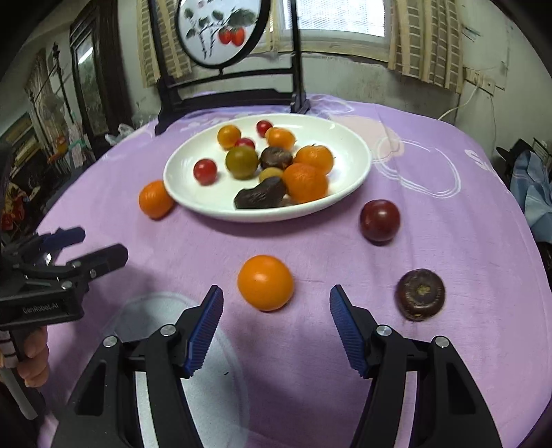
As the crow flies, the mandarin at (155, 199) to the dark red fruit at (379, 220) is 0.225 m.
Seen from the camera, the dark red fruit at (379, 220) lies at a depth of 0.162 m.
Of the two, the mandarin at (155, 199) and the wrinkled dark purple fruit at (420, 293), the farther is the mandarin.
The smooth orange fruit at (265, 282) is at a depth of 0.133 m.
The real width of the smooth orange fruit at (265, 282) is roughly 0.039 m.
